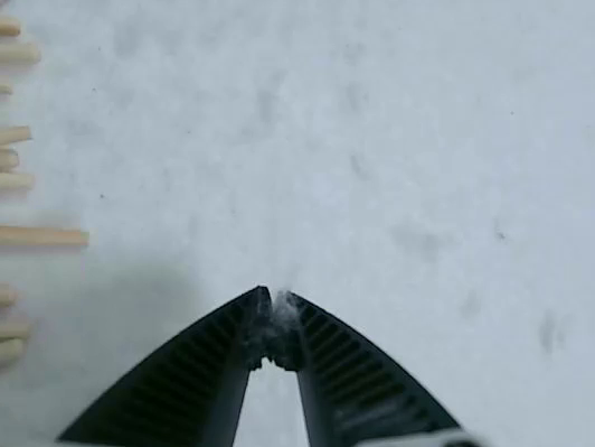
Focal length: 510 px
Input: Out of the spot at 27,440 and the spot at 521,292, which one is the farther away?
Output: the spot at 521,292
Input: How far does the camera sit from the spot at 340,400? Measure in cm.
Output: about 9.3 cm
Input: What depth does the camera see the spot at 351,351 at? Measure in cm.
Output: about 10.5 cm
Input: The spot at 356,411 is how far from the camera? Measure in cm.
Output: about 9.0 cm
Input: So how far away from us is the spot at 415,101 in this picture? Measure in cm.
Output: about 17.4 cm
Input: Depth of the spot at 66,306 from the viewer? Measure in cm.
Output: about 12.6 cm
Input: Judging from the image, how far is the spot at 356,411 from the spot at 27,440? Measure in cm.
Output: about 8.0 cm
